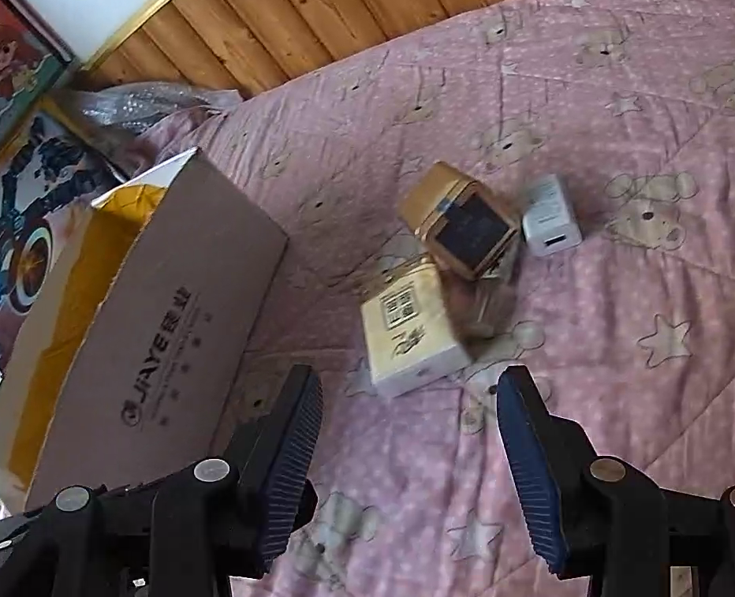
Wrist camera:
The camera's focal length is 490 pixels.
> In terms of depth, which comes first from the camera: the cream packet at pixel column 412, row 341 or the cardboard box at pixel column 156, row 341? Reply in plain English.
The cream packet is in front.
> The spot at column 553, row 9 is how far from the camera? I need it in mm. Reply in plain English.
It's 396 mm away.
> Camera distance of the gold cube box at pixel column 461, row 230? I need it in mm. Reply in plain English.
The camera is 262 mm from the gold cube box at pixel column 461, row 230.
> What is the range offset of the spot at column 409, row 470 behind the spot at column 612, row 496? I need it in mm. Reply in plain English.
176 mm more distance.
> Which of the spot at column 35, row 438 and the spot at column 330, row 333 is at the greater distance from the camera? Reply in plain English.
The spot at column 35, row 438 sits farther back.
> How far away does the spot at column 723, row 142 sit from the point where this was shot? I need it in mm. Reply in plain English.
It's about 227 mm away.
